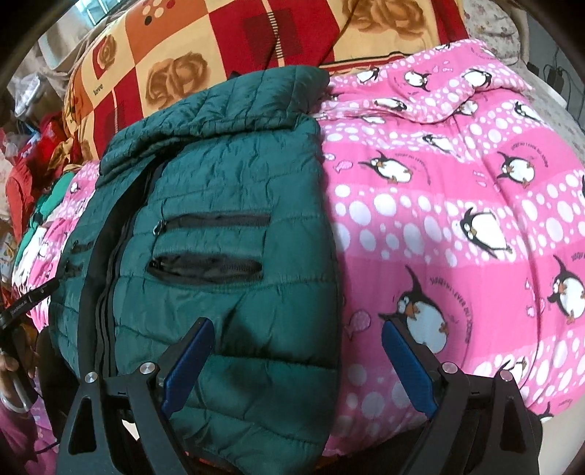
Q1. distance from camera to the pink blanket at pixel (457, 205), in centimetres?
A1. 16.5 cm

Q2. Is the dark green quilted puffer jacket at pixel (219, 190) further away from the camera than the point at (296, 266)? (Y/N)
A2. Y

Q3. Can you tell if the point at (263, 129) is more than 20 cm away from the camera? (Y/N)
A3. Y

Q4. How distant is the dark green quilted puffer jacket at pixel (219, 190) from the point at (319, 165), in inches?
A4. 3.6 in

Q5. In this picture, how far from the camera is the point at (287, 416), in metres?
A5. 0.097 m

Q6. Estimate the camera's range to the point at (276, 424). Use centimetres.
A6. 9.7 cm

